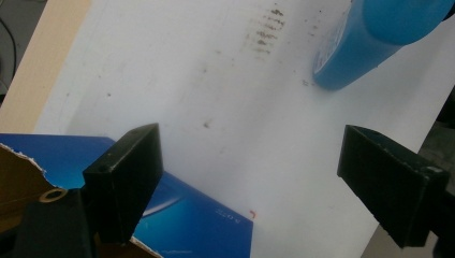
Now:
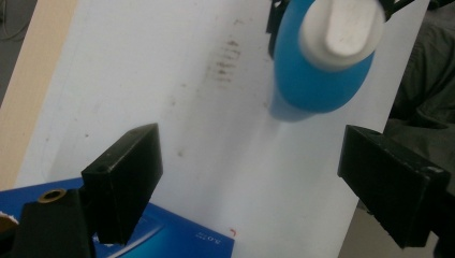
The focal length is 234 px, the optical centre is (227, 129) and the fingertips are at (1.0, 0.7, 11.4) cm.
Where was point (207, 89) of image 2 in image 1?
[243, 59]
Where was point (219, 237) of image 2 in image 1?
[238, 217]
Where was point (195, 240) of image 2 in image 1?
[215, 216]
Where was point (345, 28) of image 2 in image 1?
out of view
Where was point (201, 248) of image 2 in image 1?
[220, 225]
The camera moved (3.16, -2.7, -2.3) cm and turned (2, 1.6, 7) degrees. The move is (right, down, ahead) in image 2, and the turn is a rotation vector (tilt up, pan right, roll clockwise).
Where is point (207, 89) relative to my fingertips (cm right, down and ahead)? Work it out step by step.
Same point in image 1: (243, 59)
Lens distortion: small
With the camera's turn undone = (243, 59) rotated by (-2, -1.6, -7) degrees = (228, 67)
Shift in y = 67 - 89 = -22 px
Pixels from centre = 67 - 129 = -62 px
Depth = (focal length · move down - pixels from centre · move ahead) / shift = (234 · (-2.7) - (-62) · (-2.3)) / (-22) = (-631.8 - 142.6) / (-22) = -774.4 / (-22) = 35.2 cm
Right of the camera = (x - centre x) · depth / focal length = (207 - 227) · 35.2 / 234 = -3.0 cm
Down from the camera = (y - centre y) · depth / focal length = (89 - 129) · 35.2 / 234 = -6.0 cm
From the fingertips = (right, down, depth) - fingertips = (-3.0, -6.0, 35.2) - (1.0, 0.7, 11.4) = (-4.0, -6.7, 23.8) cm
Between the fingers? no
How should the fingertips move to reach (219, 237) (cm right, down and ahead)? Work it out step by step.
Same point in image 1: (238, 217)
Lens distortion: small
With the camera's turn undone = (238, 217) rotated by (-2, -1.6, -7) degrees = (243, 225)
Shift in x = 243 - 219 = 24 px
Pixels from centre = 243 - 227 = 16 px
Depth = (focal length · move right - pixels from centre · move ahead) / shift = (234 · 3.16 - 16 · (-2.3)) / 24 = (739.44 - (-36.8)) / 24 = 776.24 / 24 = 32.3 cm
Right of the camera = (x - centre x) · depth / focal length = (219 - 227) · 32.3 / 234 = -1.1 cm
Down from the camera = (y - centre y) · depth / focal length = (237 - 129) · 32.3 / 234 = 14.9 cm
From the fingertips = (right, down, depth) - fingertips = (-1.1, 14.9, 32.3) - (1.0, 0.7, 11.4) = (-2.1, 14.2, 20.9) cm
Between the fingers? no
